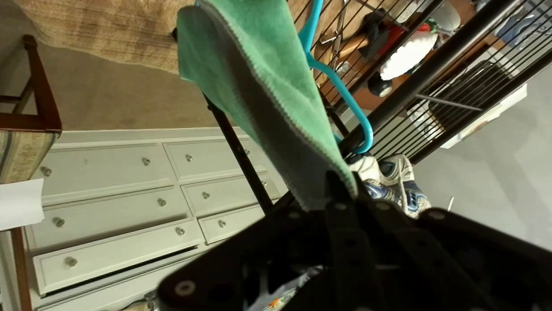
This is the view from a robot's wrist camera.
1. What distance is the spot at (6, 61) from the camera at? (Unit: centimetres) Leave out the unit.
127.2
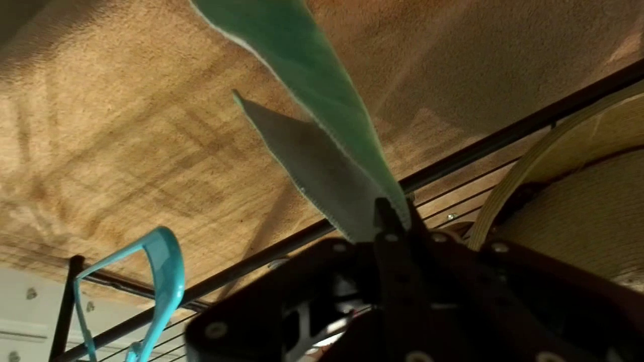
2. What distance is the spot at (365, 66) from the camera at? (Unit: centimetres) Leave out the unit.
38.1
